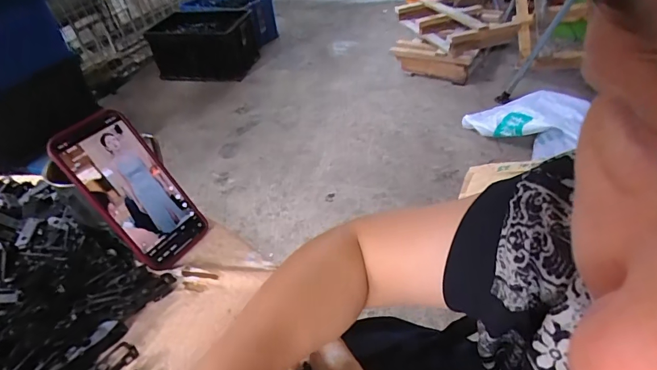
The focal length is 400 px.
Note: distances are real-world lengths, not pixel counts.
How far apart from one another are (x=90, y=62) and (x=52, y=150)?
1.601m

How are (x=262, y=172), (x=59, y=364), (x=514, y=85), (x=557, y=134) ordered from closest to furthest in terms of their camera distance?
(x=59, y=364)
(x=262, y=172)
(x=557, y=134)
(x=514, y=85)

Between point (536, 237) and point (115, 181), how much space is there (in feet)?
1.190

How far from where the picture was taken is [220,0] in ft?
5.237

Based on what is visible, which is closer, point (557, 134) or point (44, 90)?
point (44, 90)

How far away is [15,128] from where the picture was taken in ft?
4.199

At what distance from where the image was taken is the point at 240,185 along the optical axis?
1524 mm

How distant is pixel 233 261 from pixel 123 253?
11.5cm

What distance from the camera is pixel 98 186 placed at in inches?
14.63

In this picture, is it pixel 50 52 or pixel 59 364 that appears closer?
pixel 59 364

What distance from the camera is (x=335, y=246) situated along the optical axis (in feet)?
1.161

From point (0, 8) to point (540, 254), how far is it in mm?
1487

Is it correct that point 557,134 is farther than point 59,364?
Yes

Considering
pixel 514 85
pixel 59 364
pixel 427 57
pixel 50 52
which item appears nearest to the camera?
pixel 59 364

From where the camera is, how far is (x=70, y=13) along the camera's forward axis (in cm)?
149.1

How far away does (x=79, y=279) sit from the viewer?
14.08 inches

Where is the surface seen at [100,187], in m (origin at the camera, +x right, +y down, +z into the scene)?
(-0.216, 0.003, 0.372)

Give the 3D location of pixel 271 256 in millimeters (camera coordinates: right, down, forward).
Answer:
(-194, 241, 1342)

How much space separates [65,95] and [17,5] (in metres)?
0.287

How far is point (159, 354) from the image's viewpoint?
33.7 cm

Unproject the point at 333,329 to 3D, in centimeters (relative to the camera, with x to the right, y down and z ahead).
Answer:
(0.4, 12.0, 32.9)

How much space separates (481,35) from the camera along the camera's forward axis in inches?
103.52

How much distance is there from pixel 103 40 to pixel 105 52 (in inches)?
1.87
